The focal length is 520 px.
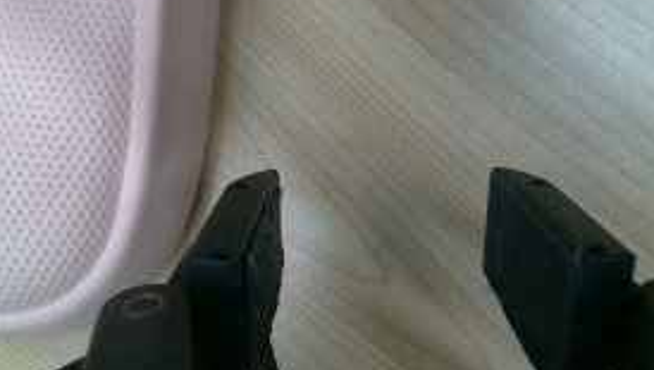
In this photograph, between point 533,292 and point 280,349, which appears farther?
point 280,349

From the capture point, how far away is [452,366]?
0.14m

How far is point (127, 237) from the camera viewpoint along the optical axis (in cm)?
12.2

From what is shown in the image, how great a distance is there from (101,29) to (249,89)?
40 millimetres

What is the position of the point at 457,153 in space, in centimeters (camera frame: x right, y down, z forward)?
(3.5, -0.8, 13.8)

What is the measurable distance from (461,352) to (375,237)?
4.0cm

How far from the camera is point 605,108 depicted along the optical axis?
0.440ft

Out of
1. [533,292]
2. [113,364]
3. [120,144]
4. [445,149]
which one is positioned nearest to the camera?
[113,364]

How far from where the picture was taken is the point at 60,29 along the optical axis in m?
0.11

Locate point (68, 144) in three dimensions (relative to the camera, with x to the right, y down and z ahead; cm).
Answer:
(-5.6, -0.9, 11.4)

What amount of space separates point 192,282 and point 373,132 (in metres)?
0.08

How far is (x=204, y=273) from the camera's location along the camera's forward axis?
71 millimetres

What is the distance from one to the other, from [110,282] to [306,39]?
0.08 m

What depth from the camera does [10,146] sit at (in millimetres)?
114

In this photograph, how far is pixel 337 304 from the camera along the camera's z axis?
146 mm

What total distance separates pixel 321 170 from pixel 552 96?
0.07 metres

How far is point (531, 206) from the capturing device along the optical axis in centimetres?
8.2

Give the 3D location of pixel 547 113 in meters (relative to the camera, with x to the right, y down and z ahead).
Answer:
(0.059, -0.019, 0.135)

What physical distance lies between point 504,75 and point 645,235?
58mm

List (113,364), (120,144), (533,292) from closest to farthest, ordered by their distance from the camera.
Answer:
(113,364), (533,292), (120,144)

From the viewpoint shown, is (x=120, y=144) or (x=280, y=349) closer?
(x=120, y=144)

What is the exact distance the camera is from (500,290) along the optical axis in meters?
0.09
